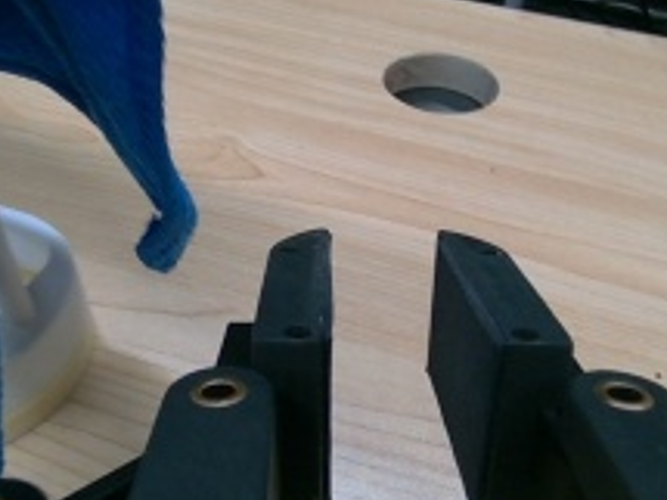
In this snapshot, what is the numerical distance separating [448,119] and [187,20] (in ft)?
0.467

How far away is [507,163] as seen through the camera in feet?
0.831

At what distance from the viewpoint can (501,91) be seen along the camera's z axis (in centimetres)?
29.0

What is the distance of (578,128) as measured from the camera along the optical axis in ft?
0.891

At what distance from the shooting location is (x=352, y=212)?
23.0cm

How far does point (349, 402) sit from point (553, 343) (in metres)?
0.108

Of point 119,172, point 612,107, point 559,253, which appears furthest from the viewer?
point 612,107

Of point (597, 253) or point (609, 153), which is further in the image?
point (609, 153)

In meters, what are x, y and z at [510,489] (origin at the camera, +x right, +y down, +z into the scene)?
(0.021, 0.028, 0.079)

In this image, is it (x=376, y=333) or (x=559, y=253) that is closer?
(x=376, y=333)

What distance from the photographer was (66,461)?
6.35 inches

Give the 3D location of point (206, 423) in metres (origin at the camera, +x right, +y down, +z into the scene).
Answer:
(-0.012, 0.017, 0.064)

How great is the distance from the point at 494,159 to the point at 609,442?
20.3 cm

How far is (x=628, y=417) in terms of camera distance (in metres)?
0.066

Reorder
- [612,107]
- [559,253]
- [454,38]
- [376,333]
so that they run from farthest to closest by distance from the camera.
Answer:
1. [454,38]
2. [612,107]
3. [559,253]
4. [376,333]

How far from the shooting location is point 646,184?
0.247 m

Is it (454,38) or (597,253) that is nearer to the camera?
(597,253)

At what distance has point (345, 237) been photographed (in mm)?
222

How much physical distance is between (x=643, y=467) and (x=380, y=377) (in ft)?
0.411

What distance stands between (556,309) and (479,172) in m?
0.067

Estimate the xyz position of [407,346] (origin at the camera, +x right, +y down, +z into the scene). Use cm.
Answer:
(2.1, 2.7, 19.0)

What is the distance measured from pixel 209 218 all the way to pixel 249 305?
0.138ft

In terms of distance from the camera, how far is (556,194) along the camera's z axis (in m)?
0.241
